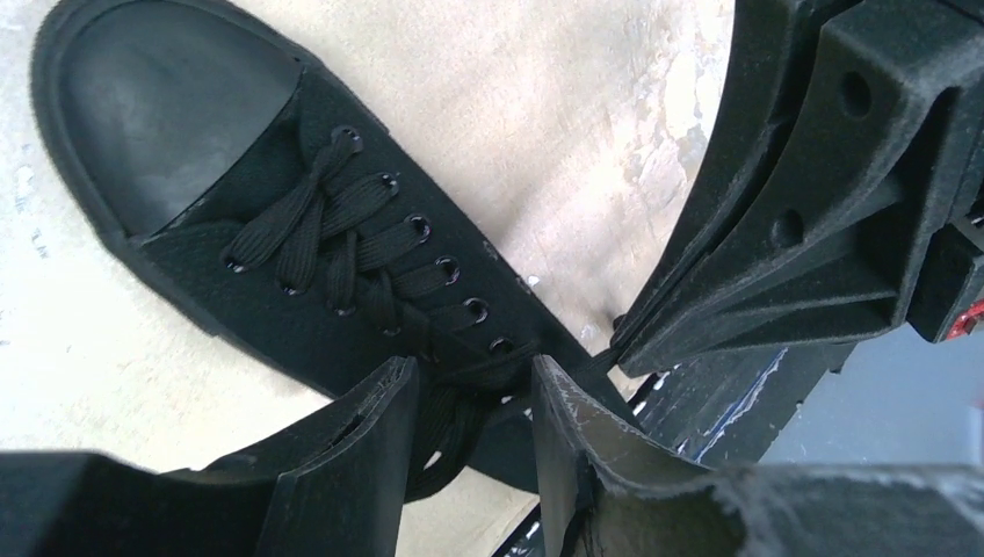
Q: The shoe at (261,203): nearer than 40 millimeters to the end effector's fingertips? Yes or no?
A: No.
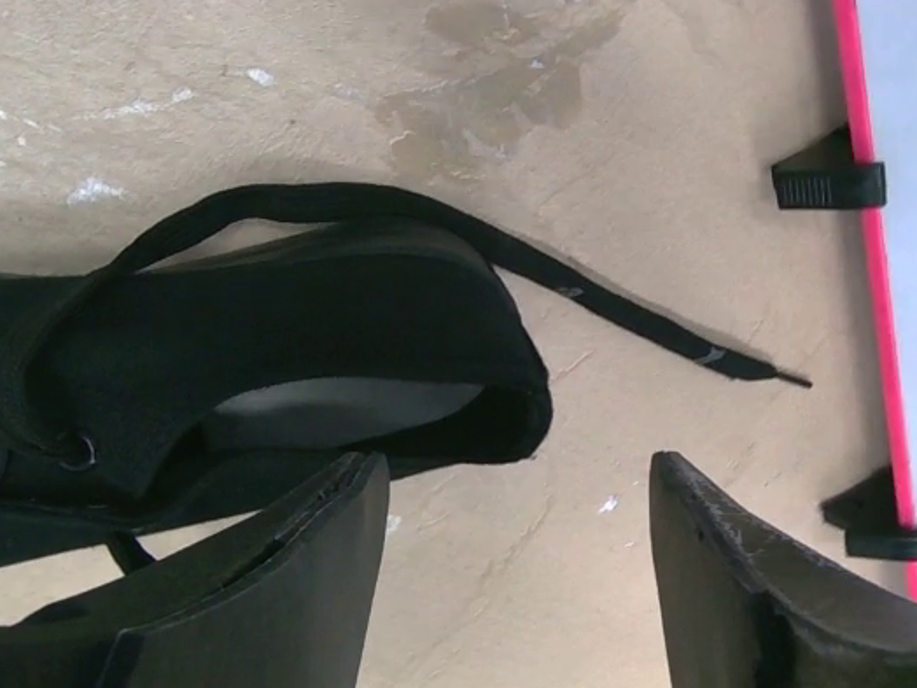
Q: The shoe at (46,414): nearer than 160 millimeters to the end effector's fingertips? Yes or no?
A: Yes.
